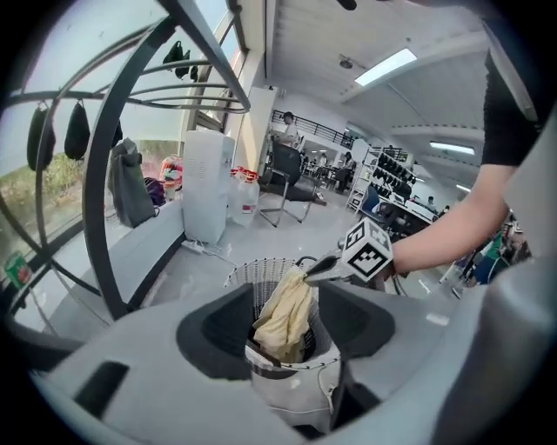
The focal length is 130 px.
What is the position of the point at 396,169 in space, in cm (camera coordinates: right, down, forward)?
(330.7, -145.0, 296.7)

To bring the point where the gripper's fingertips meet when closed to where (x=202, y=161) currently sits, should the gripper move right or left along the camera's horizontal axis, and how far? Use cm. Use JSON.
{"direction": "left", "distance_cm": 51.9}

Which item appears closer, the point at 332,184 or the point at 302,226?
the point at 302,226

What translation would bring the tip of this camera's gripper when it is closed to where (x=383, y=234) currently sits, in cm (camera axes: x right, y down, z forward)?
(17.1, -2.7, 9.0)

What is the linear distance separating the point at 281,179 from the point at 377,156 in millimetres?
3514

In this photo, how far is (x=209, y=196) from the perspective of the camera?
2.745 ft

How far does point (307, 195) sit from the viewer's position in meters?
1.618

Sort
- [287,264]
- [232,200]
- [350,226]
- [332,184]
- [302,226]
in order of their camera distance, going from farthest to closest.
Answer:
[332,184] → [350,226] → [302,226] → [232,200] → [287,264]

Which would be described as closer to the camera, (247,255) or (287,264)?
(287,264)

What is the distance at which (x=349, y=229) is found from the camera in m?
2.247

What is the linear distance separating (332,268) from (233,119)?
94.79 inches

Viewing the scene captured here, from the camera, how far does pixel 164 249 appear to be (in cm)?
67.0

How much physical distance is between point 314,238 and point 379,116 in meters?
3.875

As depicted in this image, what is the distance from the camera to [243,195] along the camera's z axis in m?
1.291

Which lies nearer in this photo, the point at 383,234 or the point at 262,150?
the point at 383,234

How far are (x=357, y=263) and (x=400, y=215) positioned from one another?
2323 mm

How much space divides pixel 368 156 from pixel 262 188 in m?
3.352

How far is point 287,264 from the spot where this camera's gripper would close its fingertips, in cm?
46.5

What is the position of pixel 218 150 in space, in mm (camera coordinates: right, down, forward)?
(-398, -427, 710)

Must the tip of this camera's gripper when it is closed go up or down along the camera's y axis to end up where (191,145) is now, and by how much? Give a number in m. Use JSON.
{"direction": "up", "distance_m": 0.524}

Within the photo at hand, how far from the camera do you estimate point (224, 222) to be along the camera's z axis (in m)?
1.223

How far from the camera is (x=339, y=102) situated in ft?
8.483

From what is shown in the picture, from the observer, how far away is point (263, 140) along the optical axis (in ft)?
6.242

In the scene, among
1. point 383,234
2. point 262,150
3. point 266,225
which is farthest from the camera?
point 262,150

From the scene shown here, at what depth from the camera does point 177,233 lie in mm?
829

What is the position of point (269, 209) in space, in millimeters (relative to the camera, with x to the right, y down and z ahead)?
(-194, -147, 1945)

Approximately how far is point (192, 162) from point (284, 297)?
0.921 metres
